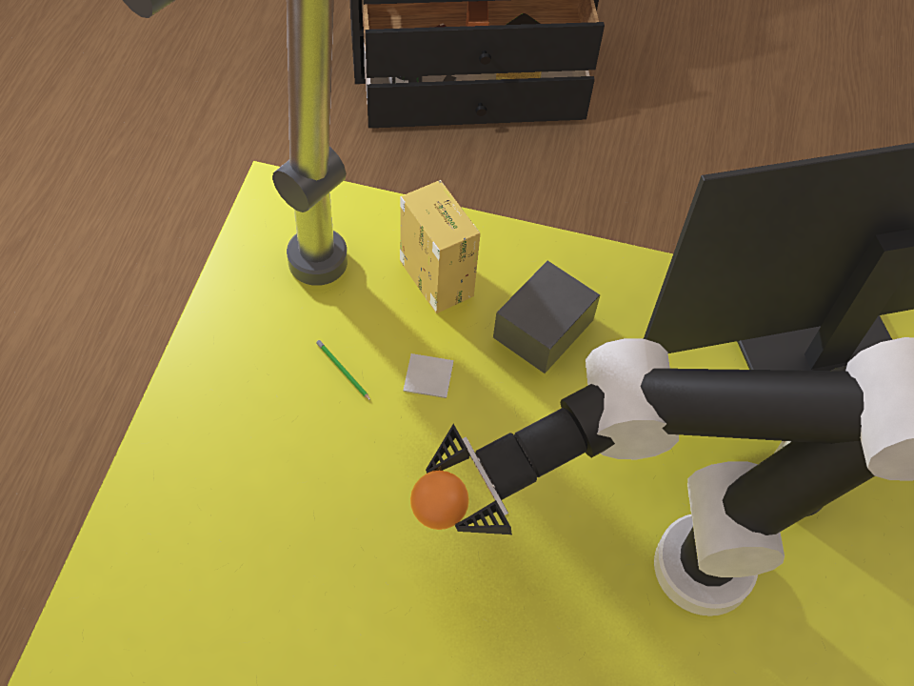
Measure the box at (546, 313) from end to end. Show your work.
Physical size ≈ 13.3 cm
Endpoints: (513, 350), (577, 280)
Size in the image = √((577 − 513)² + (350 − 280)²) = 95 px
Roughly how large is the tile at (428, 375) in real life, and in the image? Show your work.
Physical size ≈ 5.8 cm
Endpoints: (408, 372), (449, 379)
Size in the image = √((449 − 408)² + (379 − 372)²) = 42 px
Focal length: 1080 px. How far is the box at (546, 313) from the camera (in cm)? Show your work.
Distance from the camera = focal length × physical size / size in the image = 1080 × 13.3 / 95 = 151.2 cm
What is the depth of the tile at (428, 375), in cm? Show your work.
Distance from the camera = focal length × physical size / size in the image = 1080 × 5.8 / 42 = 149.1 cm
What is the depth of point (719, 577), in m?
1.284
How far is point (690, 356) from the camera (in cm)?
152.6
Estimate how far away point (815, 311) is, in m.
1.428
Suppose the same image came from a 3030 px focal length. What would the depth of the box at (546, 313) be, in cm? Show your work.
Distance from the camera = focal length × physical size / size in the image = 3030 × 13.3 / 95 = 424.2 cm
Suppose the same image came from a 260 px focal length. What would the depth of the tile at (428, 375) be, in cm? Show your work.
Distance from the camera = focal length × physical size / size in the image = 260 × 5.8 / 42 = 35.9 cm
